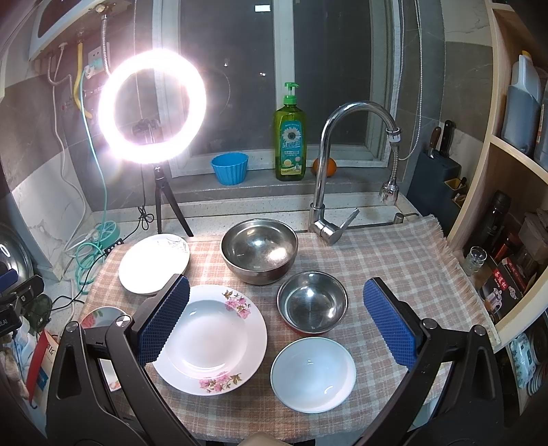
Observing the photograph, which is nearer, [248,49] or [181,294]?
[181,294]

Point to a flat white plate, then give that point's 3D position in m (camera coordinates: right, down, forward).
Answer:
(154, 264), at (-0.282, 0.112, 0.428)

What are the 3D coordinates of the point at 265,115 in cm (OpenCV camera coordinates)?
(-3.1, -31.9, 61.3)

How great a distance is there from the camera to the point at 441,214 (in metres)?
0.47

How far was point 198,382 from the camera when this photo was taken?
220mm

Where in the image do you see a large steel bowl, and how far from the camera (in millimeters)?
(259, 250), 428 millimeters

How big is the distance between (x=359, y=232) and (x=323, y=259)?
14.1 cm

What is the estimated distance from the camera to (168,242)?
0.47m

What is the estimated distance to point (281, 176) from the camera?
612mm

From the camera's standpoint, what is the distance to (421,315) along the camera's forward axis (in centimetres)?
30.8

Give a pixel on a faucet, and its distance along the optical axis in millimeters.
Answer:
(323, 154), 404 millimeters

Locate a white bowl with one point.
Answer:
(313,374)

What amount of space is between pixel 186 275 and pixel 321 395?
34.6cm

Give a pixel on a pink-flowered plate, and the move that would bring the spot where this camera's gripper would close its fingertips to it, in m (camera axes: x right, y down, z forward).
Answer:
(209, 340), offset (-0.110, 0.168, 0.166)

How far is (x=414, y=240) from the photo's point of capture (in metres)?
0.47

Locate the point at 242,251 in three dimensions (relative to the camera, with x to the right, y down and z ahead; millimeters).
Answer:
(-66, 70, 419)

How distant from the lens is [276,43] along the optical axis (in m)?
0.47

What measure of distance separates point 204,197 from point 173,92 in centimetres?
35.5

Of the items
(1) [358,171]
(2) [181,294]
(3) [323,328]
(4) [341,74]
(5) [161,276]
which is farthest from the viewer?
(1) [358,171]

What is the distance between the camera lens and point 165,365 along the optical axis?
0.769 ft

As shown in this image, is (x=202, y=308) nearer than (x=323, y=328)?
No

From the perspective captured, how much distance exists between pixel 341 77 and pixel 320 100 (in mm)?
115
